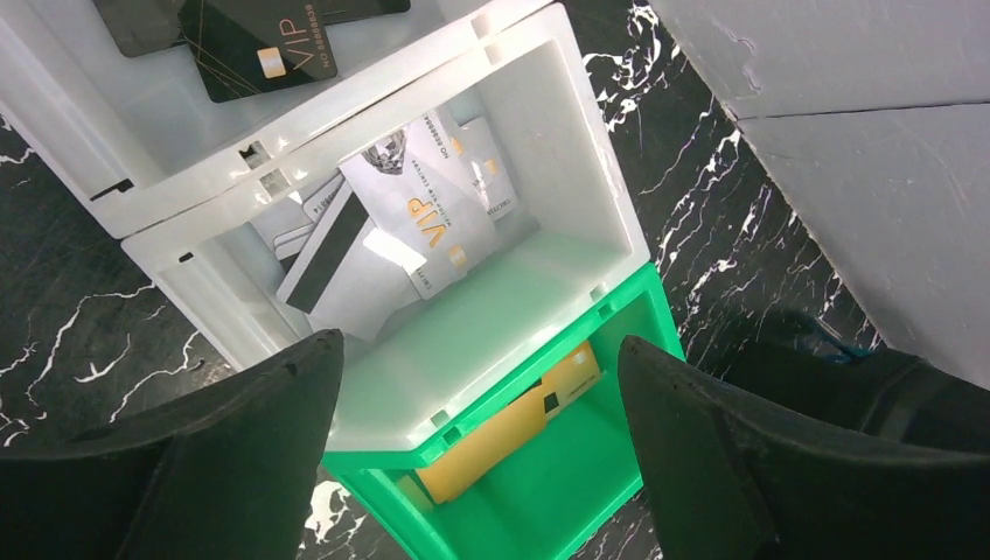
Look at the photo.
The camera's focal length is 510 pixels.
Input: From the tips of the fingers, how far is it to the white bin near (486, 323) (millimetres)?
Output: 87 mm.
